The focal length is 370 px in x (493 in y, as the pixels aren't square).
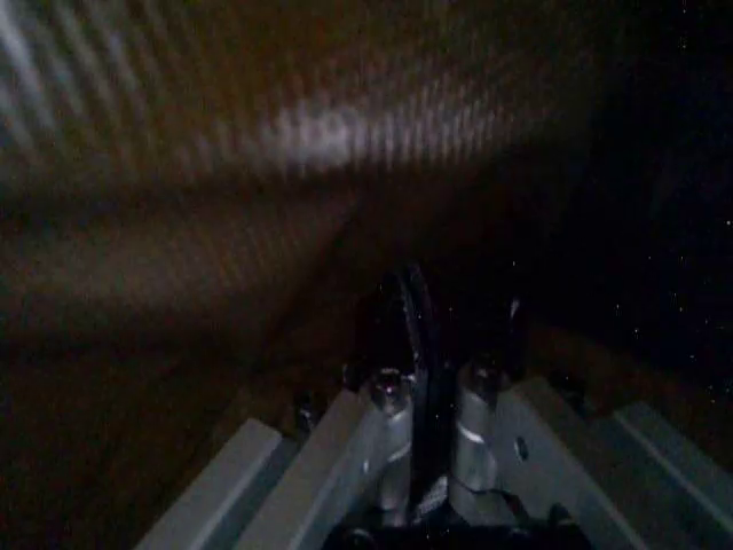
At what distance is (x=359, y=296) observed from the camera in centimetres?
13.6

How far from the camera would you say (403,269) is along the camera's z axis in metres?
0.135

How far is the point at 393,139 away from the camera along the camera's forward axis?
0.117 m
